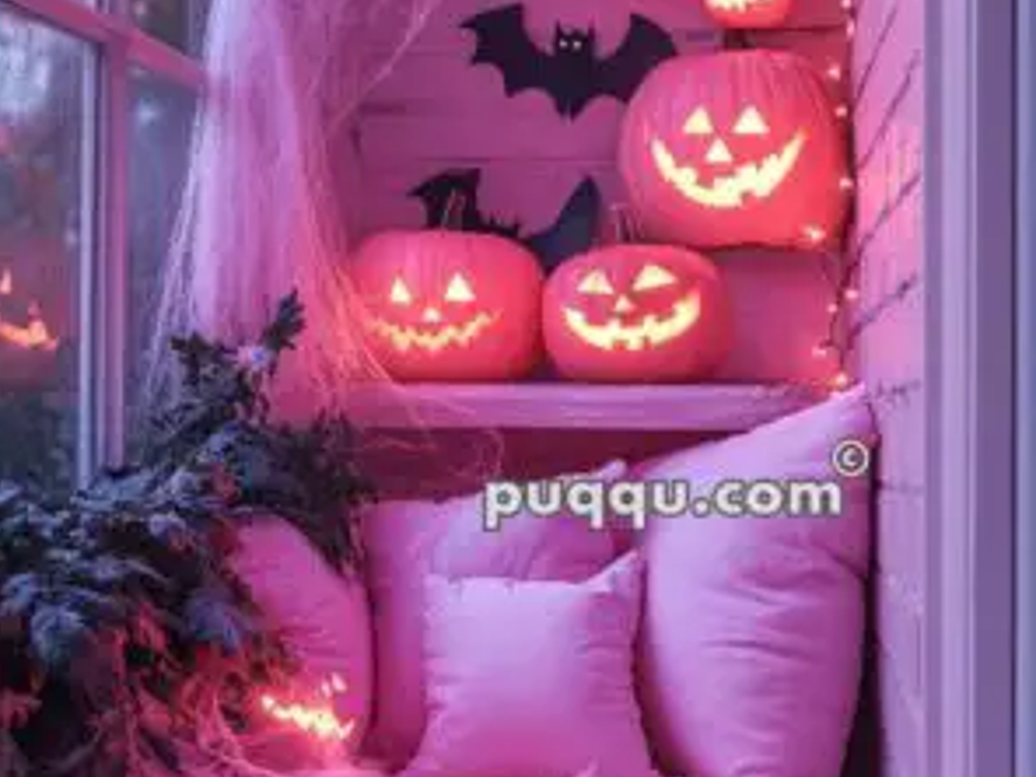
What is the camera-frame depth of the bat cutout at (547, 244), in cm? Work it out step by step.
Edge pixels: (410, 194), (604, 206)
True size across the view ≈ 33.3 cm
Size in pixels = √((604 - 410)² + (206 - 194)²) = 194 px
Focal length ≈ 1810 px
Depth = focal length · true size / size in pixels = 1810 · 33.3 / 194 = 310.7 cm
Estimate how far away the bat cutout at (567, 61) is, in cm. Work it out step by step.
Edge pixels: (460, 28), (675, 47)
True size across the view ≈ 37.3 cm
Size in pixels = √((675 - 460)² + (47 - 28)²) = 216 px
Depth = focal length · true size / size in pixels = 1810 · 37.3 / 216 = 312.6 cm
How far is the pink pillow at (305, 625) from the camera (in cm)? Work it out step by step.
Edge pixels: (283, 522), (307, 765)
True size across the view ≈ 33.3 cm
Size in pixels = √((307 - 283)² + (765 - 522)²) = 244 px
Depth = focal length · true size / size in pixels = 1810 · 33.3 / 244 = 247.0 cm
